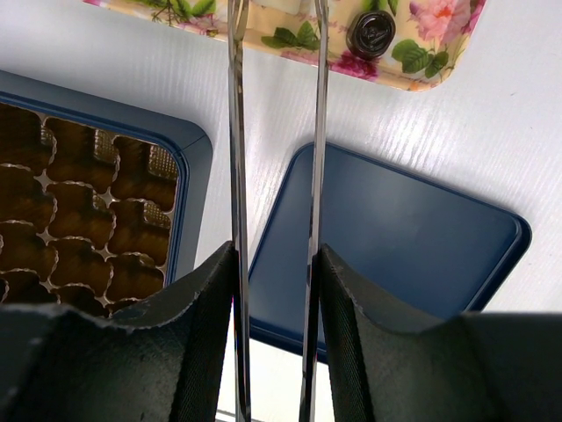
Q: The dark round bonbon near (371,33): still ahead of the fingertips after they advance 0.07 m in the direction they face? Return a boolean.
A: True
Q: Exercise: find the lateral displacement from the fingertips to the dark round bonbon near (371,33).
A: 0.054 m right to line up with the dark round bonbon near (371,33).
